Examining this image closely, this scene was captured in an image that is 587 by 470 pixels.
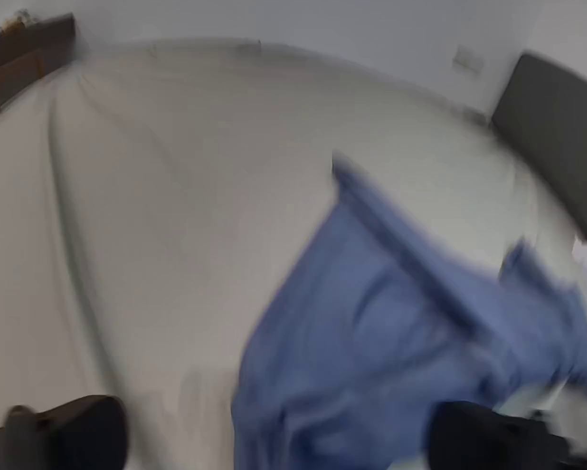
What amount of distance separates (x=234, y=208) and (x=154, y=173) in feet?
0.386

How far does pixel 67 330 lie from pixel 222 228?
0.173 meters

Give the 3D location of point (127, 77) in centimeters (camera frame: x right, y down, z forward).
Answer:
(-42.4, -43.1, 55.0)

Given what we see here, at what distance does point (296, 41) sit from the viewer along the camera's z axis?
41.02 inches

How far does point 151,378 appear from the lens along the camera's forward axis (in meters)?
0.158

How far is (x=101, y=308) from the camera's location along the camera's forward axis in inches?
7.11

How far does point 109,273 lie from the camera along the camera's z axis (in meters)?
0.203

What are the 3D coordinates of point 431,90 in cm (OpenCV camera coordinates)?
(69.4, -74.3, 114.5)

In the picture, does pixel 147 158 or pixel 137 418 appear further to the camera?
pixel 147 158

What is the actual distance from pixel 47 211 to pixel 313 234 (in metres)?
0.310

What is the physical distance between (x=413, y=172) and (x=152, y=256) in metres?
0.419

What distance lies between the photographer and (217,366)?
0.176m

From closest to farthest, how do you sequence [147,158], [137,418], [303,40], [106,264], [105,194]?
1. [137,418]
2. [106,264]
3. [105,194]
4. [147,158]
5. [303,40]

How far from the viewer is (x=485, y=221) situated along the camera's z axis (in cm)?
40.2

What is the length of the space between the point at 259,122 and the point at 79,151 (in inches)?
11.49

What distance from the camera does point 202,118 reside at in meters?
0.415

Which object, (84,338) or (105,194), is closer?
(84,338)

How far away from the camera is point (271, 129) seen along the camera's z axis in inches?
16.62

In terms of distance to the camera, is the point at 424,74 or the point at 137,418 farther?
the point at 424,74

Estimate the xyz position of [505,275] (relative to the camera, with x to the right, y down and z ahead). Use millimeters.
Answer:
(311, 49, 316)

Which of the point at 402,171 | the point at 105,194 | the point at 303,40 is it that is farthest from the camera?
the point at 303,40

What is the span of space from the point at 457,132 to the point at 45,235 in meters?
0.999

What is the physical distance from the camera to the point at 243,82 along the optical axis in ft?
1.899
